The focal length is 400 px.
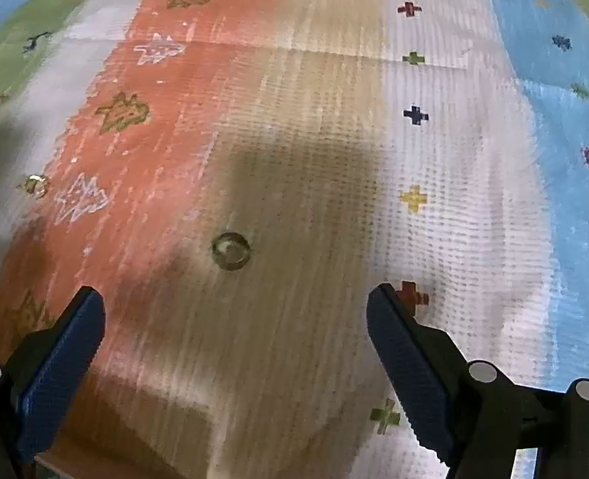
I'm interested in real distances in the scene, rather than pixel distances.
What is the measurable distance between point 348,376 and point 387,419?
28 millimetres

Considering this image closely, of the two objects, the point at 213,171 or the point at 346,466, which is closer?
the point at 346,466

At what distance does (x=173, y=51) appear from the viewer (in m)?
0.269

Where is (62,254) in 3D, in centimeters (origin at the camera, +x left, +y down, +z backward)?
(13.2, 1.1, -20.3)

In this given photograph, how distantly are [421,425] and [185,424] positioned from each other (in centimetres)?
12.5

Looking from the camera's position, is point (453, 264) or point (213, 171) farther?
point (213, 171)

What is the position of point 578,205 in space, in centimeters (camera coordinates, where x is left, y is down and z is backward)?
(-18.2, -1.5, -20.8)

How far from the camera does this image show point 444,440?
0.072m

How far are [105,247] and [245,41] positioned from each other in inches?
7.07

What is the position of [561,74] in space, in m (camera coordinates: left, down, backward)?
(-0.222, -0.121, -0.251)

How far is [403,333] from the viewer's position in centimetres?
9.7

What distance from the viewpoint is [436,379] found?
0.081m

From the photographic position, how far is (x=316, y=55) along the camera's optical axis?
0.859 ft

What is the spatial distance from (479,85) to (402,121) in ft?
0.236

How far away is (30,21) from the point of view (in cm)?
30.5

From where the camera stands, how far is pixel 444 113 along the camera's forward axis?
9.32 inches

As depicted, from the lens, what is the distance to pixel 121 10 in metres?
0.297

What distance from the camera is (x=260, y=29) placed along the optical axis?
276mm

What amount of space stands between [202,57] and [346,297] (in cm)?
19.7

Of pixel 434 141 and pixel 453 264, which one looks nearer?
pixel 453 264

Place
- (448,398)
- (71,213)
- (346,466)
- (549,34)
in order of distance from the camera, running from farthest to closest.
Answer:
(549,34) → (71,213) → (346,466) → (448,398)

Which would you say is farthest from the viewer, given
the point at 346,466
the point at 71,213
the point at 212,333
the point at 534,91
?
the point at 534,91

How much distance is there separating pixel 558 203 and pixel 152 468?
10.42 inches
